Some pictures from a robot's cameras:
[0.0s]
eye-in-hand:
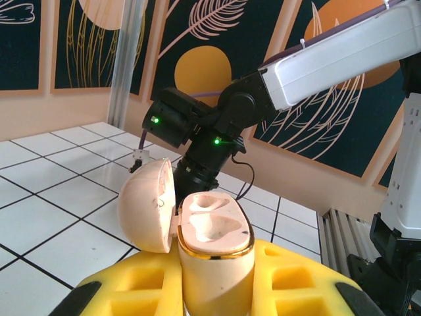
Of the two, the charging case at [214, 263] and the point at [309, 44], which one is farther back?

I'd go with the point at [309, 44].

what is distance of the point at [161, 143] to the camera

Looks like 84.7 cm.

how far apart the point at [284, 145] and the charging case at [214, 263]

Close to 70.5 cm.

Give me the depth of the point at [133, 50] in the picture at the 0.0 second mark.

79.3 cm, roughly.

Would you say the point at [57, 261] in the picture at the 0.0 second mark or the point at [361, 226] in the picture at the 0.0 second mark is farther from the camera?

The farther one is the point at [361, 226] in the picture at the 0.0 second mark.

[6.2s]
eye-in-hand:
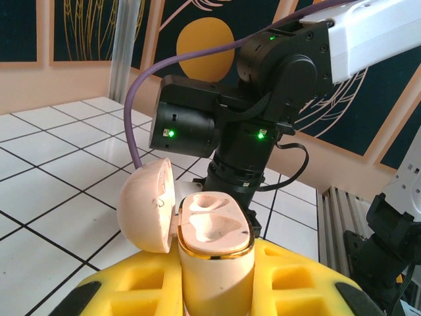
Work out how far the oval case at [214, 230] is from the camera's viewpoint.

Looks like 8.0 cm.

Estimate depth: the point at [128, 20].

It's about 76.2 cm away.

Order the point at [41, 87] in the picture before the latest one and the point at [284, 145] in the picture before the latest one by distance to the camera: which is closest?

Looks like the point at [41, 87] in the picture before the latest one.

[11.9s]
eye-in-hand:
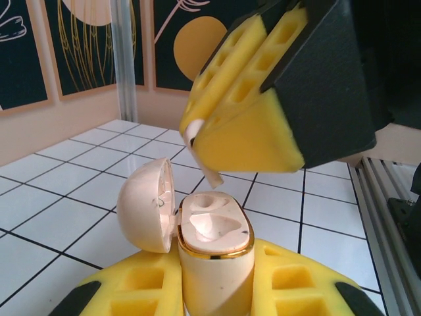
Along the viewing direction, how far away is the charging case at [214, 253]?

Estimated at 6.6 cm.

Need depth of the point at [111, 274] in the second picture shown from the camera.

Approximately 6.8 cm.

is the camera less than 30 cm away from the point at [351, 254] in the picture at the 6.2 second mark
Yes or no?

no

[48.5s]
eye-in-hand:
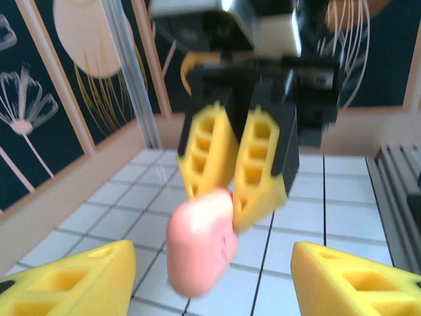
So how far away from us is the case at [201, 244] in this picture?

The depth is 10.8 cm.

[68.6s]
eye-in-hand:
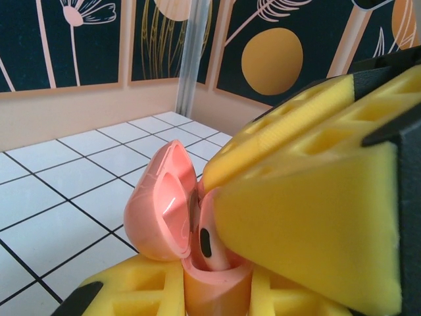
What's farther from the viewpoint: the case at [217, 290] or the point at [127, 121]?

The point at [127, 121], it's more distant.

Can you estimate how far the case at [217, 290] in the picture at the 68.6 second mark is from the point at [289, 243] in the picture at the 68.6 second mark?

Estimated: 2.4 cm.

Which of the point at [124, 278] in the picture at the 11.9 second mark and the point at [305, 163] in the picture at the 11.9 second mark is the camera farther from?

The point at [305, 163] in the picture at the 11.9 second mark is more distant.

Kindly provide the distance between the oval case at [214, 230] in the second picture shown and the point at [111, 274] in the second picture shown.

Roughly 3.1 cm.

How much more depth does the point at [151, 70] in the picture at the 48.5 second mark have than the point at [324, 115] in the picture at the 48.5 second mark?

The point at [151, 70] in the picture at the 48.5 second mark sits 67.0 cm further back.

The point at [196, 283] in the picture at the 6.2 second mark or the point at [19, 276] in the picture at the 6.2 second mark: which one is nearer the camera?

The point at [196, 283] in the picture at the 6.2 second mark is nearer.

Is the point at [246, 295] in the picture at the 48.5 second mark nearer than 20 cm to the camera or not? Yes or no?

no

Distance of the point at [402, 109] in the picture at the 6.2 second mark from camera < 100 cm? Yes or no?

yes

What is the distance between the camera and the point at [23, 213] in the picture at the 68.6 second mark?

36.6 cm or so.

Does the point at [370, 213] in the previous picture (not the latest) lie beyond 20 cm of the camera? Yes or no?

yes

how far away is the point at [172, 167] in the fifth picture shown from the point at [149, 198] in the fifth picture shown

It comes to 2.4 cm.

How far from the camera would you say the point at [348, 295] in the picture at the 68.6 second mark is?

Somewhere near 4.9 cm.

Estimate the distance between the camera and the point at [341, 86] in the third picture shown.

8.4 cm or so.

